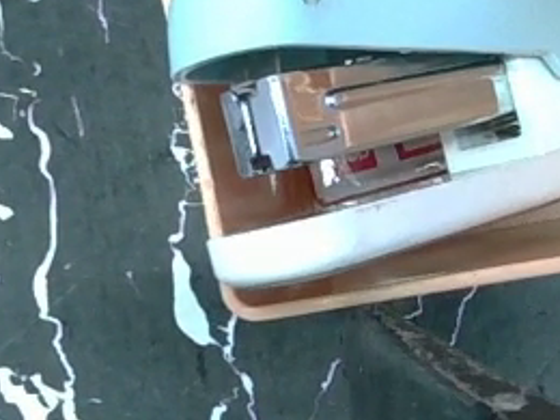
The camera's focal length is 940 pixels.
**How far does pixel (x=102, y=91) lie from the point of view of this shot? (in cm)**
Around 25.8 centimeters.

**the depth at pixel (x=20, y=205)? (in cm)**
Around 26.5 centimeters.

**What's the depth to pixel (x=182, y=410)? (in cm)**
Around 25.7 centimeters.

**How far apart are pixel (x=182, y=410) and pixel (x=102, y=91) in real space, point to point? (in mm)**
Around 91 millimeters.

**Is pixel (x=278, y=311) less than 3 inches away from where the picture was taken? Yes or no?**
No.

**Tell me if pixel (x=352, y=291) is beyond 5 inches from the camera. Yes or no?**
Yes.

